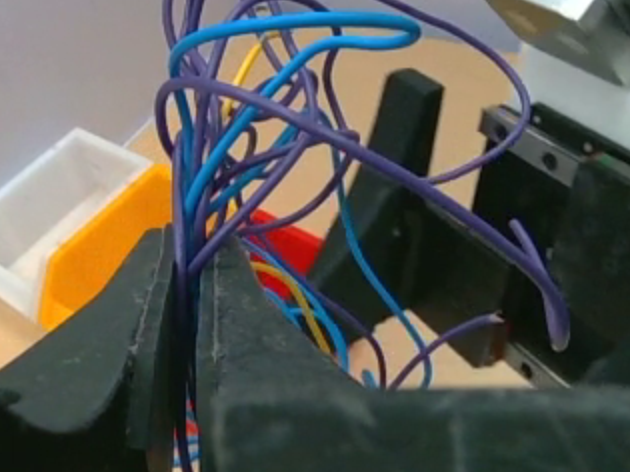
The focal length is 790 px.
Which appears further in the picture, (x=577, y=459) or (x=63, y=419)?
(x=63, y=419)

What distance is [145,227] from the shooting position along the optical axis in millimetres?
743

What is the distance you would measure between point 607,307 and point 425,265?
76mm

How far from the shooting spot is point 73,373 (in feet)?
0.266

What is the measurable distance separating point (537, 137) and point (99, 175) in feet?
2.027

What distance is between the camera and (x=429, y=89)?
0.266m

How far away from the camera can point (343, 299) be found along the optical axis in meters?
0.283

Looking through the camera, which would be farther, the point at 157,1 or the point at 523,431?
the point at 157,1

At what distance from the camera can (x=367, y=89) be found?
35.48 inches

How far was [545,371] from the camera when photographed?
27.6cm

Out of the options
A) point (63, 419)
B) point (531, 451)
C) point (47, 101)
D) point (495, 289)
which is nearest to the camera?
point (531, 451)

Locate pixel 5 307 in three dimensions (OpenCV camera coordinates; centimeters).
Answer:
(-30.4, 7.0, 74.6)

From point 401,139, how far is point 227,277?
16.7 cm

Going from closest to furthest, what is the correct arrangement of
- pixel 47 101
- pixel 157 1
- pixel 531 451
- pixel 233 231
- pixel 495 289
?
pixel 531 451, pixel 233 231, pixel 495 289, pixel 47 101, pixel 157 1

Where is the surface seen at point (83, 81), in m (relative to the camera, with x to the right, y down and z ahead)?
(-0.247, -0.165, 0.802)

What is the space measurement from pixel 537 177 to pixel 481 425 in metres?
0.236

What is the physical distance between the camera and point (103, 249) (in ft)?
2.328

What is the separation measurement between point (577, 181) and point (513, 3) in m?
0.056

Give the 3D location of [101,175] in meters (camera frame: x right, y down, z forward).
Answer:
(-0.223, -0.063, 0.794)

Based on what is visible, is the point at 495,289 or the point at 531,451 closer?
the point at 531,451

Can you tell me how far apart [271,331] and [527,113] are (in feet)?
0.584

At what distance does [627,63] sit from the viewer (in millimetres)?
221

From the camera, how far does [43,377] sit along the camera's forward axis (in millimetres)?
79
